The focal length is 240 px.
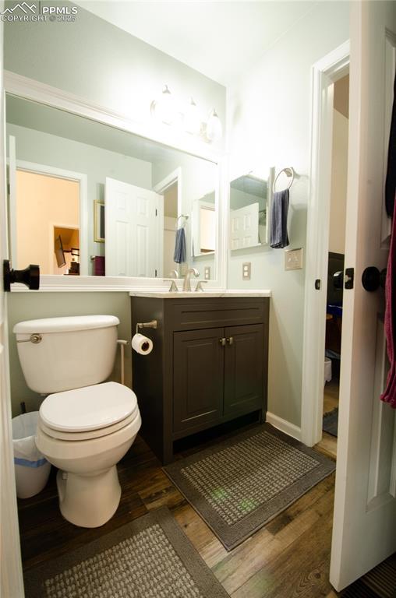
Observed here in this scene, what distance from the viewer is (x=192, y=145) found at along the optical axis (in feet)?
5.95

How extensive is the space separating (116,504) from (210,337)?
850 mm

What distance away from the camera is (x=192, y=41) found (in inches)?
63.1

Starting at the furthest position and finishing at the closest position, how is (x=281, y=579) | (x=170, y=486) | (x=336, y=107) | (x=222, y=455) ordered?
1. (x=336, y=107)
2. (x=222, y=455)
3. (x=170, y=486)
4. (x=281, y=579)

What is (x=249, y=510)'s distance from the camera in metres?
1.02

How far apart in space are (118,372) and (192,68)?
2.24m

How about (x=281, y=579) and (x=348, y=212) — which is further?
(x=281, y=579)

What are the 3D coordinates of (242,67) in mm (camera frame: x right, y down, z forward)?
(327, -1694, 1782)

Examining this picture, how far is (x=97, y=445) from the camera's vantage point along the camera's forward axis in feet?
2.80

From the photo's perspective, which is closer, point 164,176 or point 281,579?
point 281,579

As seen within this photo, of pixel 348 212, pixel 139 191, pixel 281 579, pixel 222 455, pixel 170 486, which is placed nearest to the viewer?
pixel 348 212

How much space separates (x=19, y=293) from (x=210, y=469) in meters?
1.35

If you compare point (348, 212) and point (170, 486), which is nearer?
point (348, 212)

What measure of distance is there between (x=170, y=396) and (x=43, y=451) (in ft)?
1.85

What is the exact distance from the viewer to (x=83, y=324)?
1.21 metres

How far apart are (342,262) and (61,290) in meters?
2.55

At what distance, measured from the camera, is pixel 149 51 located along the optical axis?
1.62m

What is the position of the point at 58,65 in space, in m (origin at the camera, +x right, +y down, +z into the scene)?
(-0.78, -1.29, 1.35)

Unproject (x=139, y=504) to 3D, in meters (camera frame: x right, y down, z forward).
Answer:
(-0.25, 0.89, 1.05)

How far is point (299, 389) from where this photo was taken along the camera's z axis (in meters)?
1.52

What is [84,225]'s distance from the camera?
1.49m

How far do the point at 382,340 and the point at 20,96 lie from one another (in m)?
1.97

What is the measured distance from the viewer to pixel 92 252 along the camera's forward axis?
151cm
